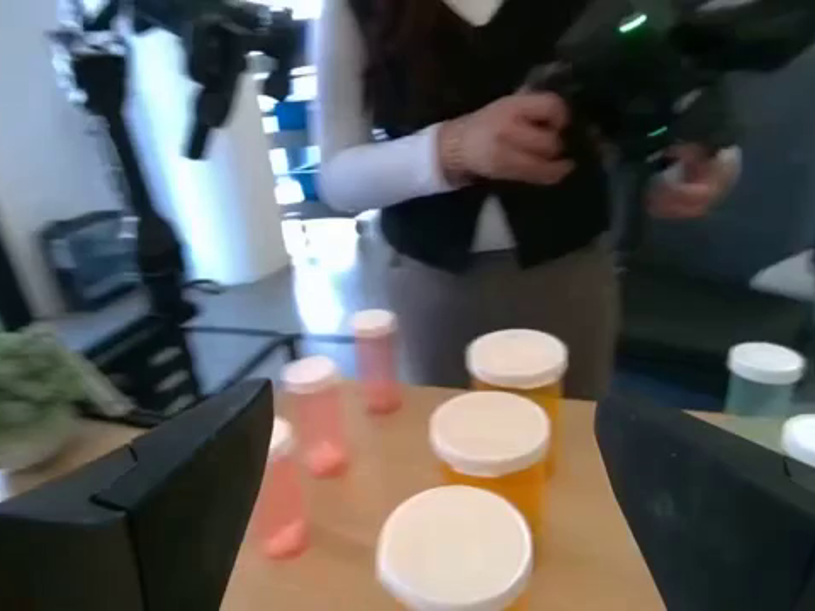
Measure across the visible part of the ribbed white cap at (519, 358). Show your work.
True span ≈ 5.7 cm
Endpoints: (467, 358), (567, 358)
Span in pixels = 567 - 467 = 100 px
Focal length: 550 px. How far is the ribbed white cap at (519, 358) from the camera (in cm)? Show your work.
Depth = focal length · true span / span in pixels = 550 · 5.7 / 100 = 31.4 cm
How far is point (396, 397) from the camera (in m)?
0.417
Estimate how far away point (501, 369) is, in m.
0.315
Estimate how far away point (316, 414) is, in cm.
37.2
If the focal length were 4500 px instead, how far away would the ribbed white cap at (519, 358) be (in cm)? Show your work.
Depth = focal length · true span / span in pixels = 4500 · 5.7 / 100 = 256.5 cm
